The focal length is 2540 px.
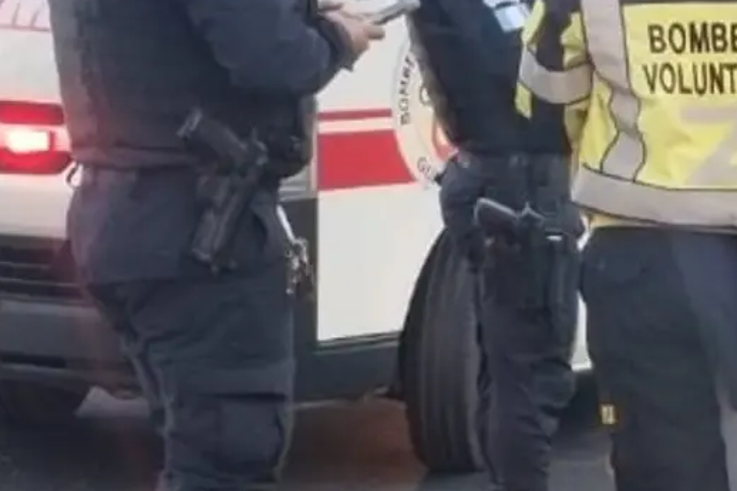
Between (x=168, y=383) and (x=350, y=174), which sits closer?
(x=168, y=383)

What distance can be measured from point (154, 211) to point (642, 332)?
2.87ft

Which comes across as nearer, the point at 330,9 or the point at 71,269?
the point at 330,9

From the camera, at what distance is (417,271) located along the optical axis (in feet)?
23.1

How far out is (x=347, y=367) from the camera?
6860mm

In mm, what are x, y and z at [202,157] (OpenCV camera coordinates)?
(-288, -153, 4403)

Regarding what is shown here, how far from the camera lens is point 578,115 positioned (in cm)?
438

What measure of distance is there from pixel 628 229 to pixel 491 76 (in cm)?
147

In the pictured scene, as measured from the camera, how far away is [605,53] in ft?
13.7

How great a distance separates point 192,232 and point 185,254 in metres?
0.04

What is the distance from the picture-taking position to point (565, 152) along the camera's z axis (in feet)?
19.0

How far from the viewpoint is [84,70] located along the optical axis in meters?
4.50

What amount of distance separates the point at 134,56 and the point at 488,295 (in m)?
1.60

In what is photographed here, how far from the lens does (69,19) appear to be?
453cm

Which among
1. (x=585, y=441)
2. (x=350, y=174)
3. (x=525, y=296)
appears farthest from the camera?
(x=585, y=441)

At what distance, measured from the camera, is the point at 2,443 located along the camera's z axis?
7.81m

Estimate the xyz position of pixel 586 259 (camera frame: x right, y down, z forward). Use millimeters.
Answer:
(370, 24, 4345)

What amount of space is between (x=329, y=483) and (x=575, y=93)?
3.21 metres

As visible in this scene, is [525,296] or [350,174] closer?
[525,296]

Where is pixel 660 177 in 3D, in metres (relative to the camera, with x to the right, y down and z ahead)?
(0.48, -0.11, 4.19)

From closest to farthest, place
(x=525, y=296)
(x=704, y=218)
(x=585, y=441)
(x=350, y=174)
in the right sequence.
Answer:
(x=704, y=218) < (x=525, y=296) < (x=350, y=174) < (x=585, y=441)

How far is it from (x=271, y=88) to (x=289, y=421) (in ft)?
2.13

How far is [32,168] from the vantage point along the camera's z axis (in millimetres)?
6617
